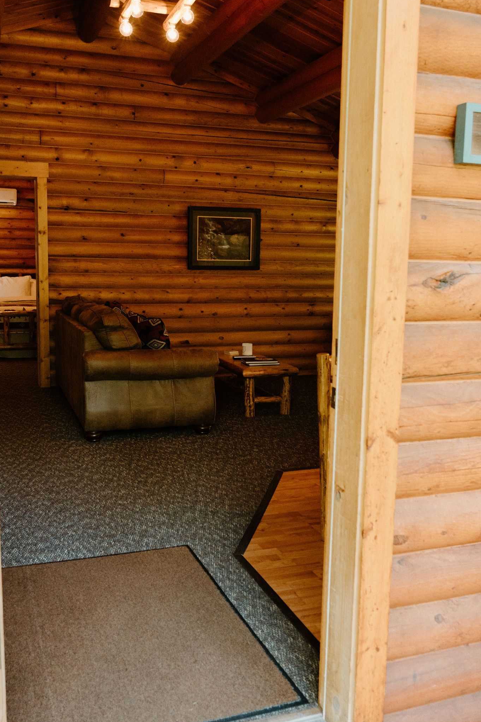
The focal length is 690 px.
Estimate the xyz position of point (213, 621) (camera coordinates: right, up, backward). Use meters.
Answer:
(-0.11, -1.07, -2.82)

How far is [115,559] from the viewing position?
11.1ft

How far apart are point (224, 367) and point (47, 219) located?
244cm

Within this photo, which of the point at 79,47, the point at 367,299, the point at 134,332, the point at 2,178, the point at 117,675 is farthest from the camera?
the point at 2,178

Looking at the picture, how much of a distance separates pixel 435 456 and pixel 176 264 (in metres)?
6.00

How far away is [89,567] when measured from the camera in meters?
3.28

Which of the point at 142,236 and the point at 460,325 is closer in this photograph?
the point at 460,325

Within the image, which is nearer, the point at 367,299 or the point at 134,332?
the point at 367,299

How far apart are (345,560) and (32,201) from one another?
936 cm

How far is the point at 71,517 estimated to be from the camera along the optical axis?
12.9ft

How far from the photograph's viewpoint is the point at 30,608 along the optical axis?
2.87m

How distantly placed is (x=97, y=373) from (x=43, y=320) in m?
2.23

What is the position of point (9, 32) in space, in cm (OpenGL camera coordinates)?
(-230, 327, -677)

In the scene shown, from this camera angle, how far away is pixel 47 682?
237 cm

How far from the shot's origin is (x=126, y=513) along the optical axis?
398 centimetres

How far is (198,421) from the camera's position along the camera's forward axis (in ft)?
18.8

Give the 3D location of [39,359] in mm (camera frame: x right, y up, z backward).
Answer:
(-2160, 15, -7322)

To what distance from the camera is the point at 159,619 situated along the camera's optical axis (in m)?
2.82

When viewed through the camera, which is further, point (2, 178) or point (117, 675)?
point (2, 178)

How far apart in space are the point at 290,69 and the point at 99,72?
6.60 feet

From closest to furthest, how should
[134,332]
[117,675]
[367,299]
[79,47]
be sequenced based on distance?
[367,299], [117,675], [134,332], [79,47]

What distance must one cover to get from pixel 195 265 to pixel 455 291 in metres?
5.94

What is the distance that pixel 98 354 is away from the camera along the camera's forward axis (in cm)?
525
